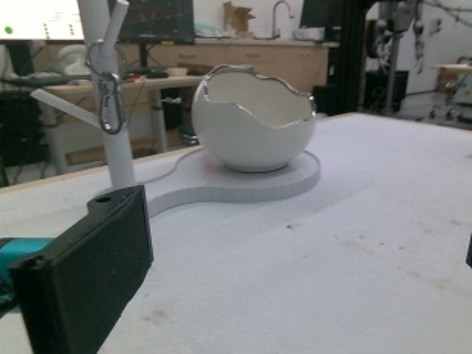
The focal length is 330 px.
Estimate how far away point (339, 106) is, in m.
1.96
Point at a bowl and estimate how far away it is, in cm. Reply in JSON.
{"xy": [255, 123], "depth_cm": 31.2}
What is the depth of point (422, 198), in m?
0.34
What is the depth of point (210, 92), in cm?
36.5
